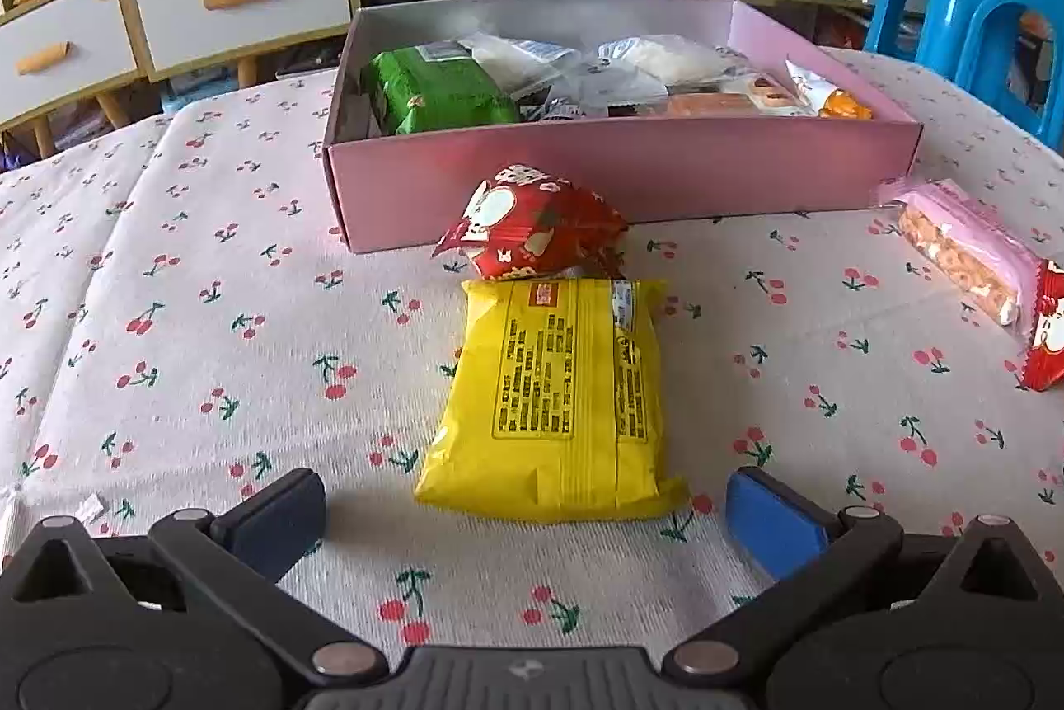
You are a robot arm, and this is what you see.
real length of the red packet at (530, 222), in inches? 2.1
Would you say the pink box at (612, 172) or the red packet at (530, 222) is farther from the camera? pink box
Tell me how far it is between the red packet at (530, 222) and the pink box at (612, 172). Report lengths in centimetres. 6.5
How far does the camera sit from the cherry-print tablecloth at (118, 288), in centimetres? 21.2
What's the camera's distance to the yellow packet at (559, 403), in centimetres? 14.1
